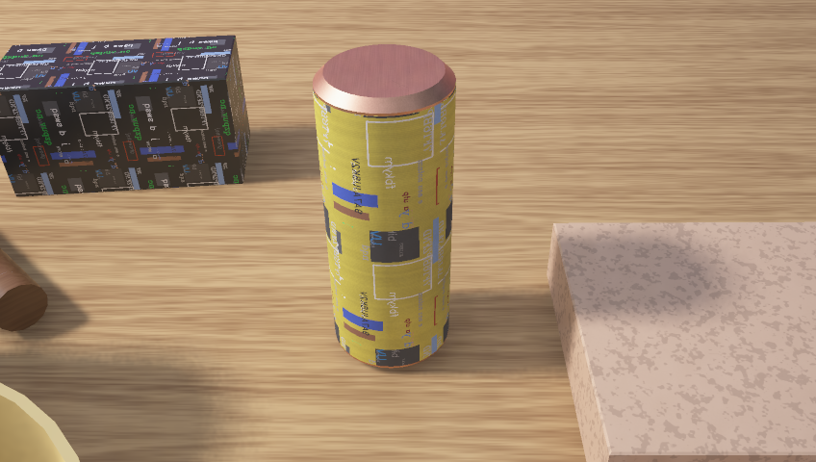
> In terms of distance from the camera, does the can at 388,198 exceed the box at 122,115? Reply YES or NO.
NO
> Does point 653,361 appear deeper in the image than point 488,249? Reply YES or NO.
NO
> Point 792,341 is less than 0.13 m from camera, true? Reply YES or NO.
NO
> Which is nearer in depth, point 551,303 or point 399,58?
Point 399,58
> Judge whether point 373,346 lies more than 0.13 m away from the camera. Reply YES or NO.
YES
